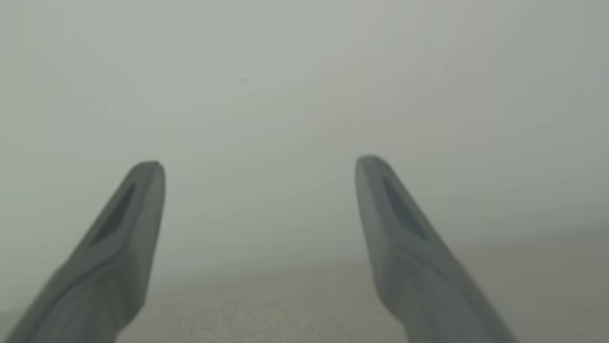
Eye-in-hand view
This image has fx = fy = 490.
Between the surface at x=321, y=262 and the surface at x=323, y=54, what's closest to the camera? The surface at x=323, y=54.
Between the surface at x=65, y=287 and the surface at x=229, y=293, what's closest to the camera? The surface at x=65, y=287.
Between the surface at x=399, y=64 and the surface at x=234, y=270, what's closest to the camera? The surface at x=399, y=64.
